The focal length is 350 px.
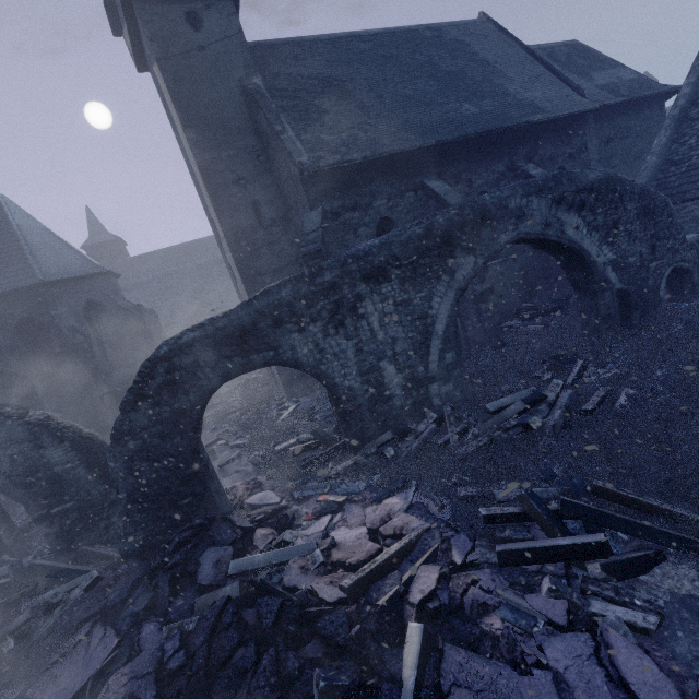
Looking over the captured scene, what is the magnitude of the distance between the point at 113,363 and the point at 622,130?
26.5 m

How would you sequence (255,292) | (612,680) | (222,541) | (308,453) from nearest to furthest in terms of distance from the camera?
(612,680)
(222,541)
(308,453)
(255,292)

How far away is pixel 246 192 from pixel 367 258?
7.24m

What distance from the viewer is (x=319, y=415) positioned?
1101 centimetres

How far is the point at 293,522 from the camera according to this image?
6.71m

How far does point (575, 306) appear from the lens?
10062 mm

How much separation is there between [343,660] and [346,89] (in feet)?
51.2

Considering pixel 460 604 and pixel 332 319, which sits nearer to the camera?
pixel 460 604

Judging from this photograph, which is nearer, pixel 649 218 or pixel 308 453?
pixel 308 453

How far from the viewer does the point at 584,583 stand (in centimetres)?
404

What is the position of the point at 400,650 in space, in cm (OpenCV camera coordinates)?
(53, 313, 364)

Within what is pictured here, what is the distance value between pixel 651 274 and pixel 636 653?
1027cm

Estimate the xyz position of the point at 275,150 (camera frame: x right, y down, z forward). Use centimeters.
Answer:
(-242, -655, 1149)

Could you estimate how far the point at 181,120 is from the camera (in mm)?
11320

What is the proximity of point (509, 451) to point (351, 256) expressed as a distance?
4.85 meters

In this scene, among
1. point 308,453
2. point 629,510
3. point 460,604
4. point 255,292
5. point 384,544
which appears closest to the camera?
point 460,604

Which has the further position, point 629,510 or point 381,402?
point 381,402

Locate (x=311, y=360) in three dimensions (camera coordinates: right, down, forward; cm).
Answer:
(-77, 24, 716)

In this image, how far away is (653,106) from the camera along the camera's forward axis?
55.0ft

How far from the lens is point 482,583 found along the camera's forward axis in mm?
4387

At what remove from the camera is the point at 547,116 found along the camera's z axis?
13.4 meters

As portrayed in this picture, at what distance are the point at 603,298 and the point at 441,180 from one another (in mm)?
6303

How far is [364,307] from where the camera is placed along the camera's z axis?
24.3 ft
